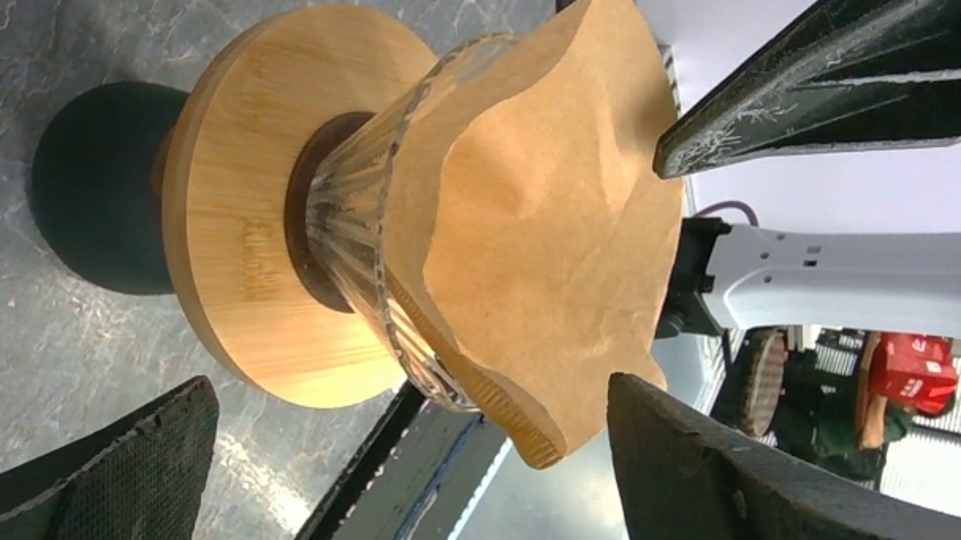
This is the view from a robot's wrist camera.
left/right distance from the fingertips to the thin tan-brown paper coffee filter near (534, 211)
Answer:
37 millimeters to the right
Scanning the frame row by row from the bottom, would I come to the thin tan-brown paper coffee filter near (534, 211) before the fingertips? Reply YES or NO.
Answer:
NO
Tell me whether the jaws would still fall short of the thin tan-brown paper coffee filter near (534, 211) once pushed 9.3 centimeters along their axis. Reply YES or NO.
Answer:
NO
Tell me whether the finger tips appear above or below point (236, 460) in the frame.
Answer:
above
